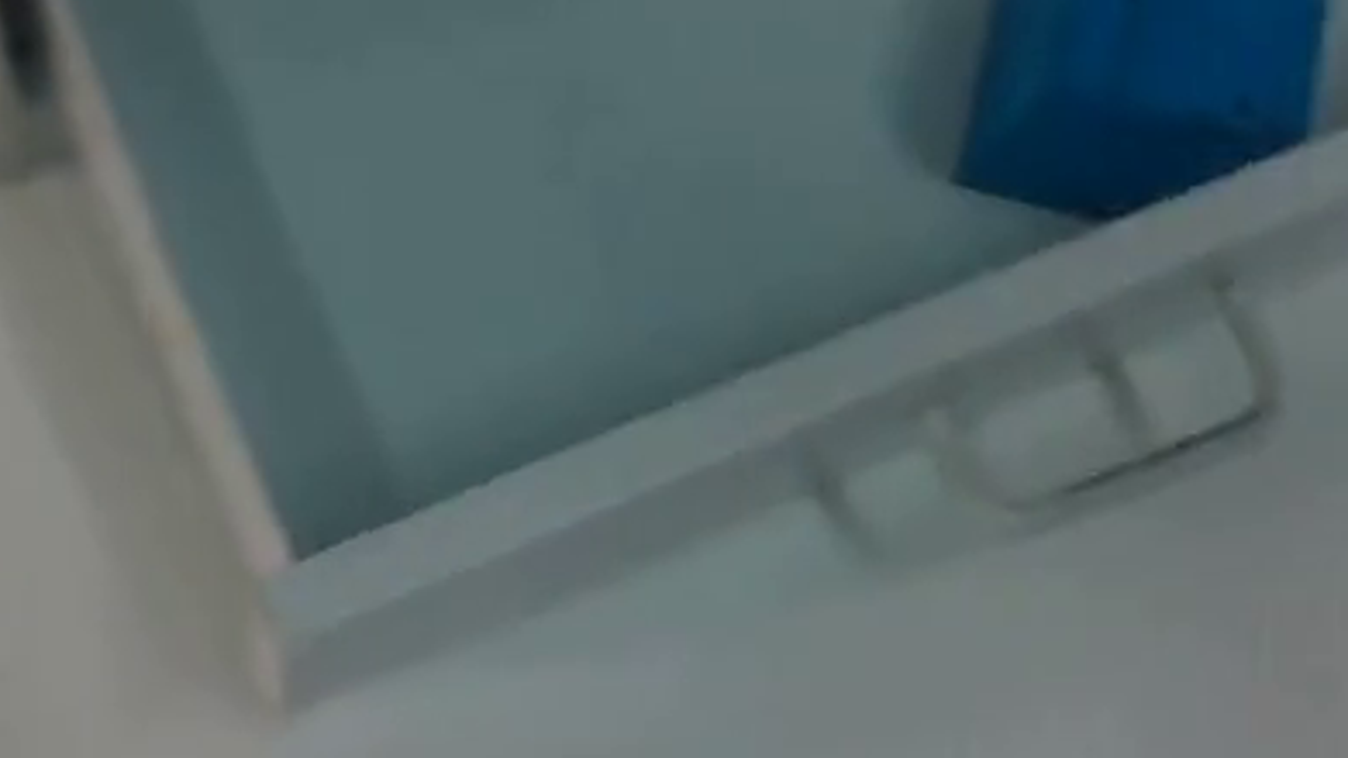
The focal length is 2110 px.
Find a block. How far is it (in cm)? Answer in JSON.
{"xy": [1146, 32], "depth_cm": 38.7}
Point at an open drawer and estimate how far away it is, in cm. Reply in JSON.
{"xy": [570, 525], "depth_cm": 33.2}
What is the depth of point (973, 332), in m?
0.350
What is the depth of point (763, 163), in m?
0.426
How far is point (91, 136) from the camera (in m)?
0.385
